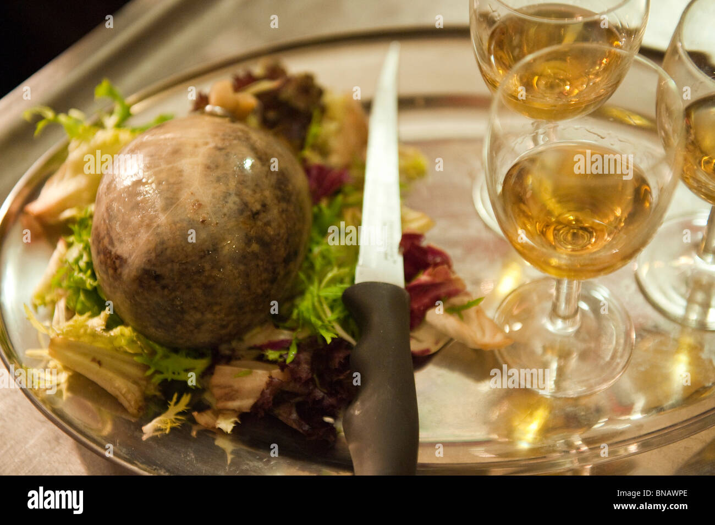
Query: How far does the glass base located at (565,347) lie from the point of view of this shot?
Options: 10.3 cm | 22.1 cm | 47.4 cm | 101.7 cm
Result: 47.4 cm
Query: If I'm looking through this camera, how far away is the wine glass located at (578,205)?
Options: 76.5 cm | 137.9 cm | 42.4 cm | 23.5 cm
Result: 42.4 cm
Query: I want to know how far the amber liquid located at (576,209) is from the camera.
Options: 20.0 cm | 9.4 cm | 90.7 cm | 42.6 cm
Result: 42.6 cm
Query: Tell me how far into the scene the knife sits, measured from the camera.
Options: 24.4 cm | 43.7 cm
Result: 43.7 cm
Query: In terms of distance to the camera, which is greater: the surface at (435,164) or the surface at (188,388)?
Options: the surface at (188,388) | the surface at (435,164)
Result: the surface at (435,164)
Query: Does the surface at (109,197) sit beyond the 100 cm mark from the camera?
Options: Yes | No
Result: No
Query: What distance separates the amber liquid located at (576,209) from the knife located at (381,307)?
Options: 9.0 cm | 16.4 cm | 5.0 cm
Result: 9.0 cm
